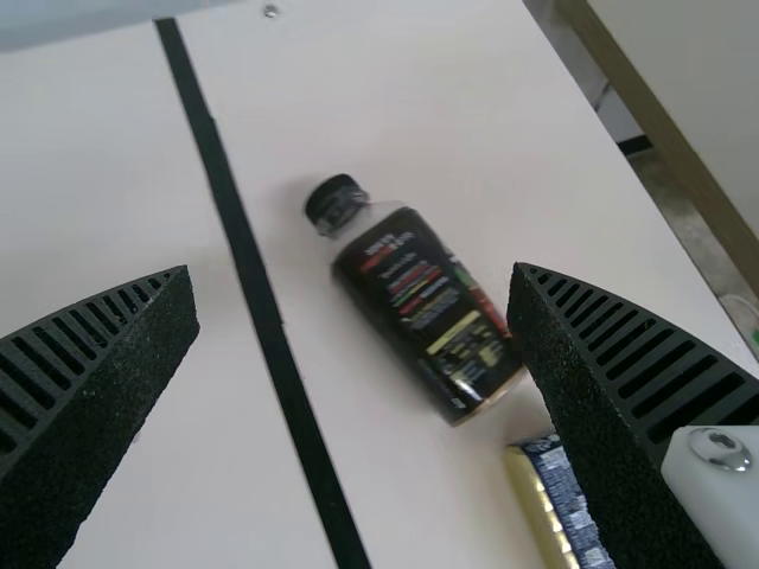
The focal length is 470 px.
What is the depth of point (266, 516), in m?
0.277
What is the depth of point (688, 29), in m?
0.479
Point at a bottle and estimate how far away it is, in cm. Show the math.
Position in the image: (409, 285)
Edge pixels: (326, 180), (497, 397)
Span in pixels = √((497 − 326)² + (397 − 180)²) = 276 px
Actual span ≈ 17.0 cm
Distance from the camera = focal length × actual span / span in pixels = 470 × 17.0 / 276 = 28.9 cm
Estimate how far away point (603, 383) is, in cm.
7.5
